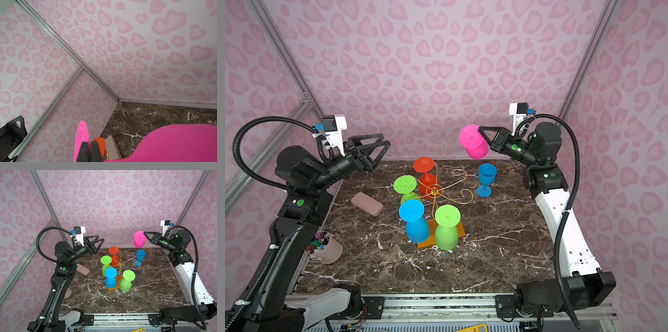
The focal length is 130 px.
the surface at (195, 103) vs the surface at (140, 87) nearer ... The surface at (195, 103)
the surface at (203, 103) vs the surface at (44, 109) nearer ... The surface at (203, 103)
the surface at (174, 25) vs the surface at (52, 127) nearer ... The surface at (174, 25)
